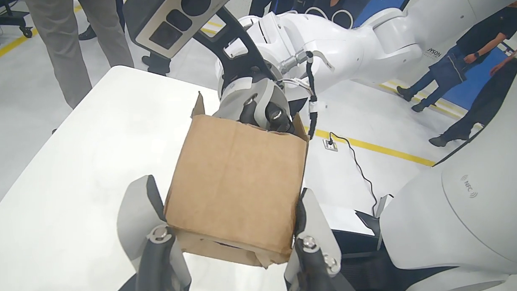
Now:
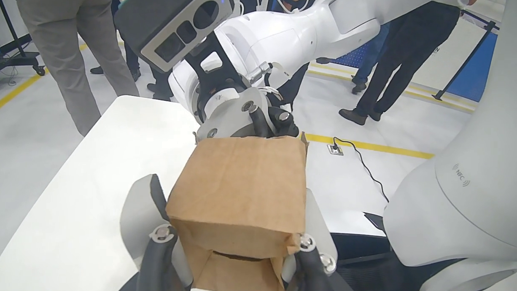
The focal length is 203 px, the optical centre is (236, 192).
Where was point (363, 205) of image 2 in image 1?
[353, 203]
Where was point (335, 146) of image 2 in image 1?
[330, 141]
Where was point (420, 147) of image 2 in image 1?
[411, 150]
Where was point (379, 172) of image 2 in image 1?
[370, 171]
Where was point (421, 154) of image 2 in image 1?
[411, 157]
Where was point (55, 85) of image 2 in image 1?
[44, 49]
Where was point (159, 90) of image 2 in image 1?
[154, 64]
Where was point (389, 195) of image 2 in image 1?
[378, 194]
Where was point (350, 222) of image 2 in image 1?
[340, 219]
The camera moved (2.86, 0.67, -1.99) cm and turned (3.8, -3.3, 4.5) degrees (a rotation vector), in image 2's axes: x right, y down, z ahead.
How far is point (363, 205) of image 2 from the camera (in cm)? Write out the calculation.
Same point in image 1: (353, 203)
Lens distortion: small
Corrected for the turn = (353, 203) rotated by (-3.8, 3.3, -4.5) degrees = (371, 207)
Shift in x = 371 - 363 = 8 px, too small to triangulate
Estimated depth ≈ 136.9 cm
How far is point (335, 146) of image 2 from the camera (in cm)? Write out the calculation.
Same point in image 1: (330, 141)
Lens distortion: small
Corrected for the turn = (330, 141) rotated by (-3.8, 3.3, -4.5) degrees = (339, 146)
Shift in x = 339 - 335 = 4 px, too small to triangulate
Estimated depth ≈ 174.7 cm
